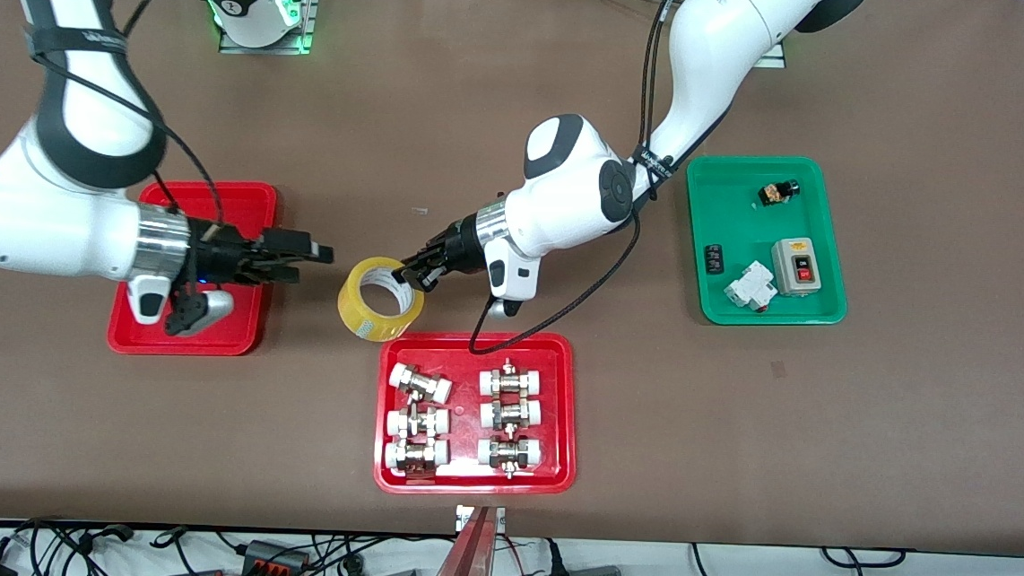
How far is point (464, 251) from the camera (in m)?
0.738
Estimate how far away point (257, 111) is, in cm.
122.4
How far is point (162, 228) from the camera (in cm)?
62.7
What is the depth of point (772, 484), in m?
0.984
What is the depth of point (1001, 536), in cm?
96.1
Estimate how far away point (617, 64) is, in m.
1.256
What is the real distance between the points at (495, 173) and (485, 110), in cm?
14.7
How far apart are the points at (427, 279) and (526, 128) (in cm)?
55.8
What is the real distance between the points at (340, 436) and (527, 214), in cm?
58.1
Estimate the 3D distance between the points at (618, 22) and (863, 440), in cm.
94.8
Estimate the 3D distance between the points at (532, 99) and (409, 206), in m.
0.347
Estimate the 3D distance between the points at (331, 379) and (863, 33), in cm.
133.1
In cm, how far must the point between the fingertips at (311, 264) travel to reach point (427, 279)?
17.0
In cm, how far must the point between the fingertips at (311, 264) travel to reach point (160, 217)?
20.9
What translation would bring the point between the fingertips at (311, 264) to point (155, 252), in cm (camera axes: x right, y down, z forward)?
-11.0, -1.6, -17.9
